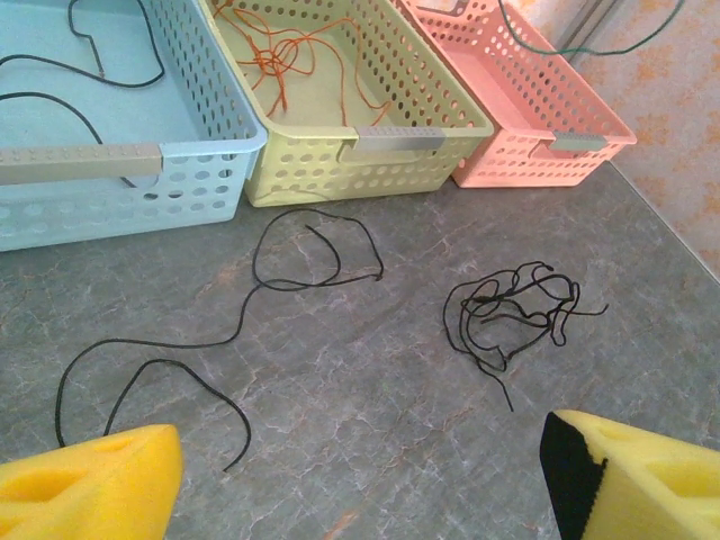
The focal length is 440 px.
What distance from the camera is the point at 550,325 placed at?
356mm

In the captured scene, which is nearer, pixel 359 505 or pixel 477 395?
pixel 359 505

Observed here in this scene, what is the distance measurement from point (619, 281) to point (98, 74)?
1.726 feet

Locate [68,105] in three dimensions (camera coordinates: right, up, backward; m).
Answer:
(-0.216, 0.125, -0.331)

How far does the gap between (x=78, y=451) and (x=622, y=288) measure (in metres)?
0.496

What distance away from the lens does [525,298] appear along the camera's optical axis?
1.283ft

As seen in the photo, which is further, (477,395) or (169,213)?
(477,395)

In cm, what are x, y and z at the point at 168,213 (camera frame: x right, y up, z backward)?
(-12.0, 3.7, -28.5)

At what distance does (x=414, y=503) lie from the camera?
0.256 meters

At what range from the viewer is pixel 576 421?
8.3cm

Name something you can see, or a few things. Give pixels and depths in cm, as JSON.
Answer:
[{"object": "worktop", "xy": [371, 394], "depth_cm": 28.7}]

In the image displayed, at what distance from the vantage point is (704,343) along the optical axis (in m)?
0.446

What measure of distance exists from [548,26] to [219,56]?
2.029 feet

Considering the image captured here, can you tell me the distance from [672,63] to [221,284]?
0.708m

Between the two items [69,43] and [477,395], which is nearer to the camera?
[477,395]

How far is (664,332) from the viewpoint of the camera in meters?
0.433

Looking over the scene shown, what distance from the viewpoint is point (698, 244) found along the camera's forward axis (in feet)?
2.063

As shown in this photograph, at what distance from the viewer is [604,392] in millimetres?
359
